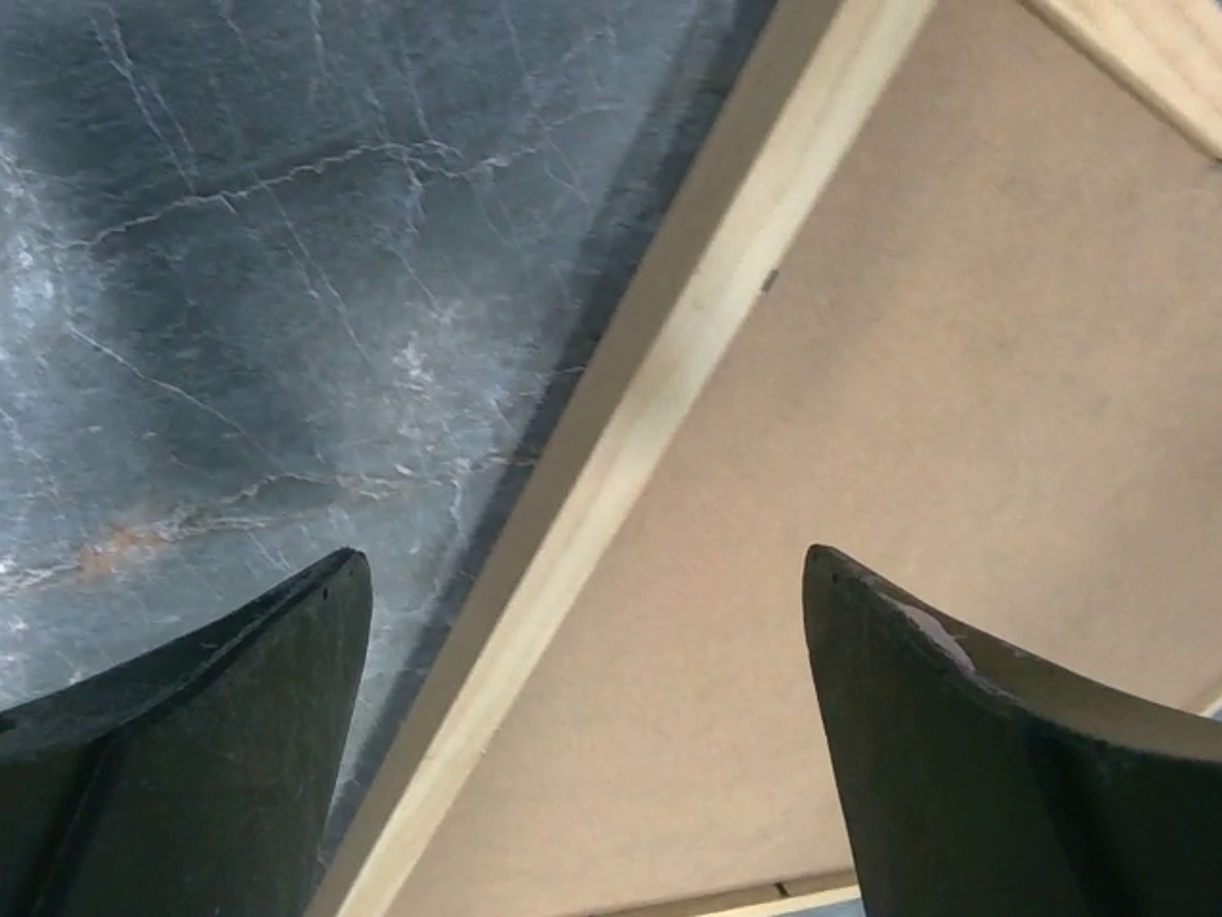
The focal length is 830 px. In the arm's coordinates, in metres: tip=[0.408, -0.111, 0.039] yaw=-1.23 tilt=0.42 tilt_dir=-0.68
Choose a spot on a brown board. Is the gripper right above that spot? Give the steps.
Brown board: pixel (1043, 400)
Going straight down, the gripper lands at: (548, 498)
Error right in the image ≈ 0.135 m
Error up in the image ≈ -0.012 m (as if seen from straight overhead; perspective puts the point's pixel above the landing spot)
Image right, in the arm's axes = (cos(yaw), sin(yaw)) = (cos(-1.23), sin(-1.23)) = (0.334, -0.942)
Image up, in the arm's axes = (-sin(yaw), cos(yaw)) = (0.942, 0.334)
Move = error right * image right + error up * image up = 0.135 * (0.334, -0.942) + (-0.012) * (0.942, 0.334) = (0.034, -0.131) m
Target = tip + move = (0.408, -0.111) + (0.034, -0.131) = (0.442, -0.242) m
Length of the move = sqrt(0.034^2 + (-0.131)^2) = 0.135 m
Lined up (within 0.02 m)? 0.135 >= 0.02, so no
